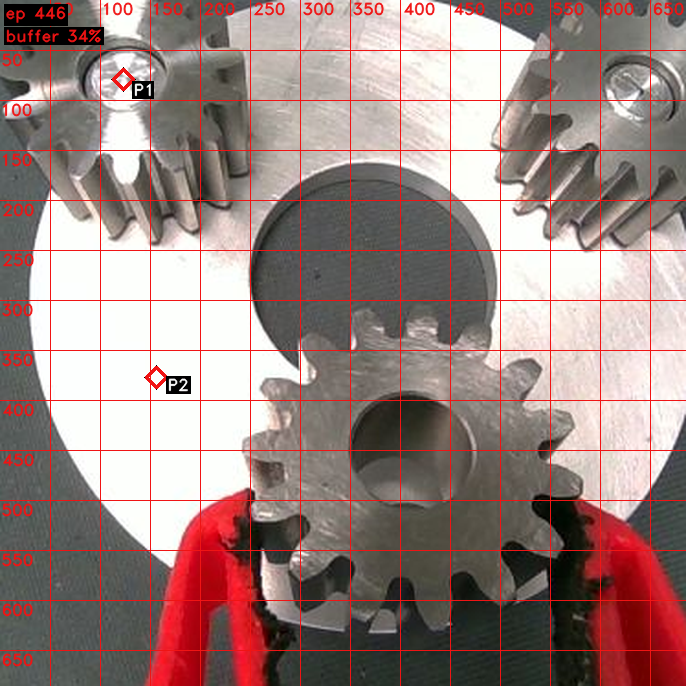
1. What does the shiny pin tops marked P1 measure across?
1.4 cm
